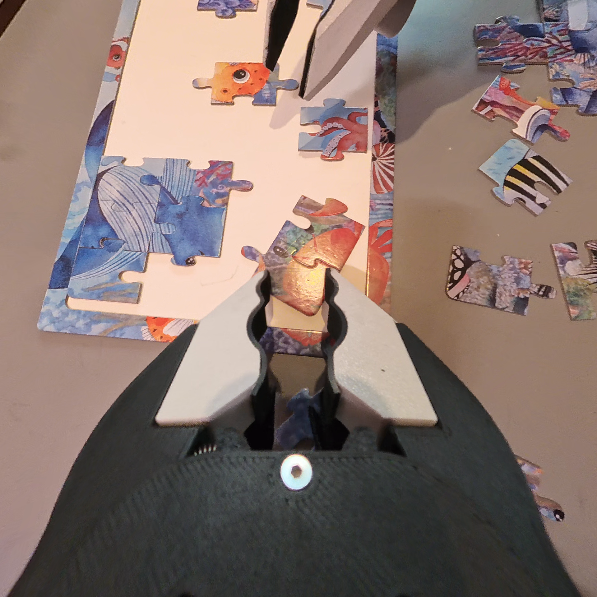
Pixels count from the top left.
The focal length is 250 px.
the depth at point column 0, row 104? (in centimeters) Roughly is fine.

19 cm

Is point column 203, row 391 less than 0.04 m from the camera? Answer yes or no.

no

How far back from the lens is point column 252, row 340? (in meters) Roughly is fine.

0.09 m

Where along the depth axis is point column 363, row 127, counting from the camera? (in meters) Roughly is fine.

0.17 m

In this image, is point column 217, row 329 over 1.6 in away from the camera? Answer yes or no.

yes

